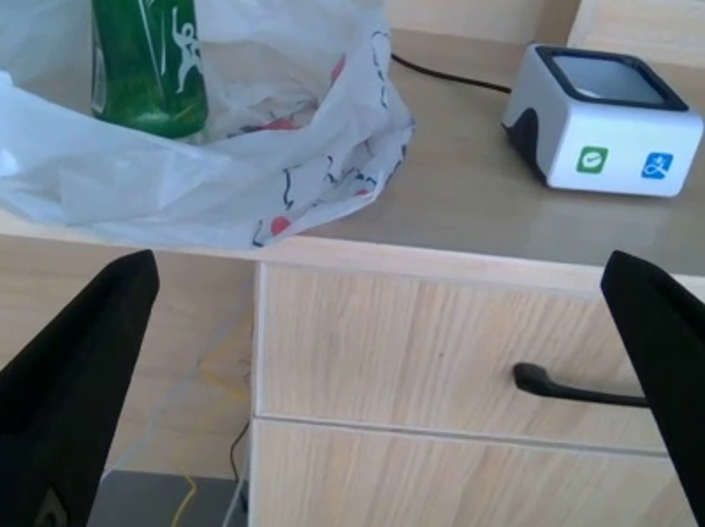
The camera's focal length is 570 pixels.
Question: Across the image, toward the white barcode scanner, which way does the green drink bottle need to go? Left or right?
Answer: right

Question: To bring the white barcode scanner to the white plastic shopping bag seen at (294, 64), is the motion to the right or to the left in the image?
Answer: left

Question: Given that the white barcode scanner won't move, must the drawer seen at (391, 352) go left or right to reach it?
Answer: right

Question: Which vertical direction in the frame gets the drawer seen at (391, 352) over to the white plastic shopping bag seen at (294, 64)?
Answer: up

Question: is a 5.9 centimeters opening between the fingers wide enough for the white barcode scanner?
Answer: No

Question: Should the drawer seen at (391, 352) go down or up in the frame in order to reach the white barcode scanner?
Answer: up

